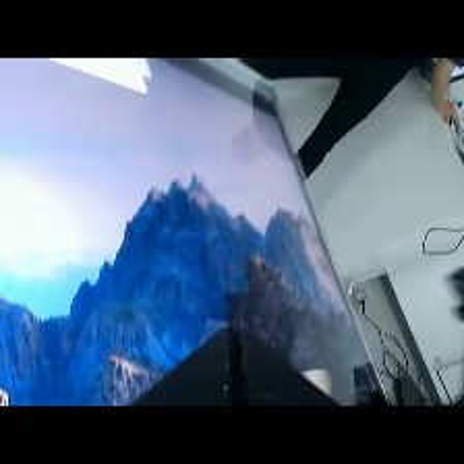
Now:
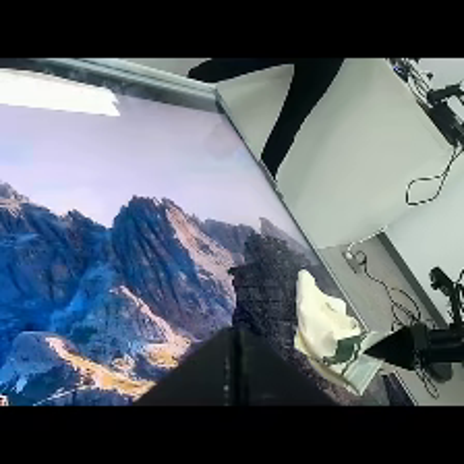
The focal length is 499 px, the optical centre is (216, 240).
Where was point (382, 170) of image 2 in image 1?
[404, 214]
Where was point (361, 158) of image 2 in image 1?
[386, 197]
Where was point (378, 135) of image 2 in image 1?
[408, 177]
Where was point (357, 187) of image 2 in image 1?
[374, 225]
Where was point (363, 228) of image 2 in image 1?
[369, 268]
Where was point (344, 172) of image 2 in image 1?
[365, 208]
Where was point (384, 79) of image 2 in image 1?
[427, 122]
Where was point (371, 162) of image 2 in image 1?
[395, 203]
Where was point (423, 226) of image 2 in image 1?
[429, 277]
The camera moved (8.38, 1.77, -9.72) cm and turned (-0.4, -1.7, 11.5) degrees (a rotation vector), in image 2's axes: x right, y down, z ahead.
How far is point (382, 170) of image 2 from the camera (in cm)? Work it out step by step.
Match in image 1: (404, 214)
Lens distortion: small
Without the rotation = (404, 214) rotated by (0.4, 1.7, -11.5) degrees = (412, 171)
Disparity in x = 412 - 382 = 30 px
Pixels from centre = 412 - 216 = 196 px
Depth = (focal length · move right - pixels from centre · move ahead) / disparity = (499 · 8.38 - 196 · (-9.72)) / 30 = (4181.62 - (-1905.12)) / 30 = 6086.74 / 30 = 202.9 cm
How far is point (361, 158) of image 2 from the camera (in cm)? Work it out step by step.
Match in image 1: (386, 197)
Lens distortion: small
Without the rotation = (386, 197) rotated by (0.4, 1.7, -11.5) degrees = (390, 158)
Disparity in x = 390 - 361 = 29 px
Pixels from centre = 390 - 216 = 174 px
Depth = (focal length · move right - pixels from centre · move ahead) / disparity = (499 · 8.38 - 174 · (-9.72)) / 29 = (4181.62 - (-1691.28)) / 29 = 5872.9 / 29 = 202.5 cm
